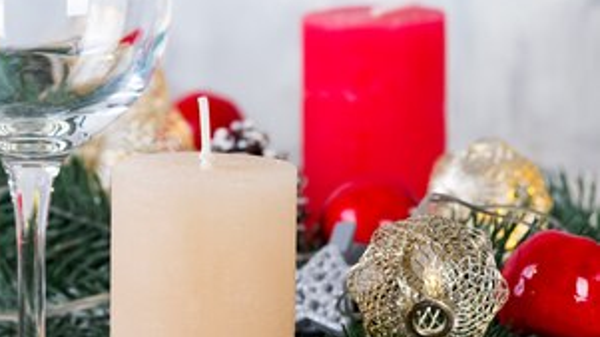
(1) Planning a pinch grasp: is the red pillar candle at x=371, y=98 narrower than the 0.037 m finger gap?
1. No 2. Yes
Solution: 1
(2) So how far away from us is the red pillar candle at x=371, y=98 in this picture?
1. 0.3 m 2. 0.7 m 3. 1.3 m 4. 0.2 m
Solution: 3
